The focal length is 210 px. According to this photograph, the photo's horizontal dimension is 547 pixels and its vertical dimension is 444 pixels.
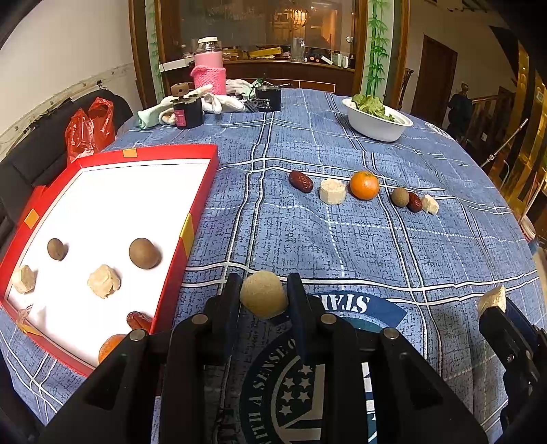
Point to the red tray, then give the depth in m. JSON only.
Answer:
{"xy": [202, 191], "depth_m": 0.191}

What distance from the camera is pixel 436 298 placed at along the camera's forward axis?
0.128 metres

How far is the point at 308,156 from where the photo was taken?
26.6cm

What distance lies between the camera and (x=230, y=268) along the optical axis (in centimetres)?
15.0

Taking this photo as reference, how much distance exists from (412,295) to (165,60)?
1.609 m

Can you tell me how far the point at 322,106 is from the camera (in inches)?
17.55

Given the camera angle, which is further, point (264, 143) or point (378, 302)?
point (264, 143)

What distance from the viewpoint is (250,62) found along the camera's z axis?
0.918m

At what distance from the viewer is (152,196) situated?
0.210m

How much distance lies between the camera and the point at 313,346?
0.222 ft

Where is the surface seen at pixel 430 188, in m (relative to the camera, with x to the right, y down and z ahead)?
(0.246, -0.053, 0.233)

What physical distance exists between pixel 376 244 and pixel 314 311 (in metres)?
0.121

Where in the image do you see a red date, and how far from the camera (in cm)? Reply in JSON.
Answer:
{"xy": [138, 320], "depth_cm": 11.1}

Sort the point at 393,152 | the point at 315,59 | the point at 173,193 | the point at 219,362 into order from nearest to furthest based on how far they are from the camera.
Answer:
the point at 219,362, the point at 173,193, the point at 393,152, the point at 315,59

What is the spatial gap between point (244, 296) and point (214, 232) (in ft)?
0.266

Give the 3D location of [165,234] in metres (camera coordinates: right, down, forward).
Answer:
(-0.087, 0.009, 0.175)

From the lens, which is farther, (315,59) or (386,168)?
(315,59)

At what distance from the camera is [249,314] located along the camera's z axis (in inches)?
5.10

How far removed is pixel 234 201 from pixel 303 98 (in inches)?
16.77
